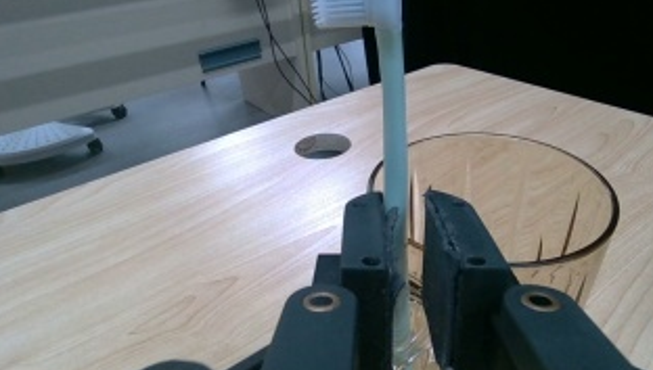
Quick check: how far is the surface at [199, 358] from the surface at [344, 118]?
0.289 m
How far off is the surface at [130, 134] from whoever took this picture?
2.055 m
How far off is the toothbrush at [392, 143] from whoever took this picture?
0.096 m
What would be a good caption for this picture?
A robot gripper holds a toothbrush near a clear amber glass on a wooden table.
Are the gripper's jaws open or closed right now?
The jaws are partly open, with a visible gap between them.
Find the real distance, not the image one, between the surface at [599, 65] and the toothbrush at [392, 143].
1.004 m
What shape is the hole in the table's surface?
The hole in the table is round.
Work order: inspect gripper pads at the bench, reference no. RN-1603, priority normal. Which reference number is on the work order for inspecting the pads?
The work order's reference number is RN-1603.
